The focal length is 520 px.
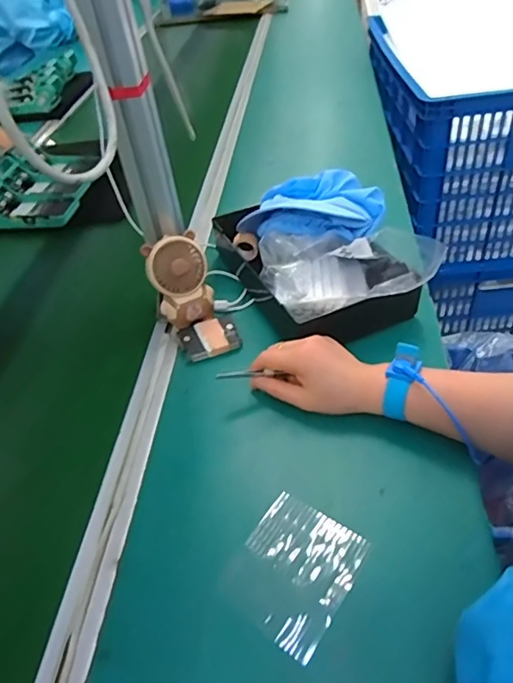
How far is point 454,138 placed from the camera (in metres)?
1.001

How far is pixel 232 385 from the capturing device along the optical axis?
563 millimetres

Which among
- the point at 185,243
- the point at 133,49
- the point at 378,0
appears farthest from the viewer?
the point at 378,0

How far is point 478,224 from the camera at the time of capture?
1132 millimetres

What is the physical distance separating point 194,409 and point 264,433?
8.1 centimetres

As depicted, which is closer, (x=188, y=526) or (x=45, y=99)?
(x=188, y=526)

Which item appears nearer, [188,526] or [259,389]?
[188,526]

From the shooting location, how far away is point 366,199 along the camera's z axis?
2.120 ft

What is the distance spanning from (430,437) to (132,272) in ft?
1.461

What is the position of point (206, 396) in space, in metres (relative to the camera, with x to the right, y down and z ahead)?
(-0.054, 0.059, 0.560)

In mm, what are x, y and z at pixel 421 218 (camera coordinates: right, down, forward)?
(354, -266, 1124)

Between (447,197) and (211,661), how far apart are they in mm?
980

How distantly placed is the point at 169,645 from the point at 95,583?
82mm

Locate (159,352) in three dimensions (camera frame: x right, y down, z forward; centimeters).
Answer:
(-11.4, 1.3, 61.3)

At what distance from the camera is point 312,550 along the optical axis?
430 mm

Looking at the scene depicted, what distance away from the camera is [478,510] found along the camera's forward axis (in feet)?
1.451

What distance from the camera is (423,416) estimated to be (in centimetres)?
47.1

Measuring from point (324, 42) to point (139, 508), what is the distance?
1.598m

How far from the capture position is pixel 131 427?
53.8 cm

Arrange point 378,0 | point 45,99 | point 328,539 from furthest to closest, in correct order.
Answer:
point 378,0
point 45,99
point 328,539

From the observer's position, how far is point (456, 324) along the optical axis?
1298 millimetres

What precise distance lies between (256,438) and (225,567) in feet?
0.429

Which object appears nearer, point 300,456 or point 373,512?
point 373,512
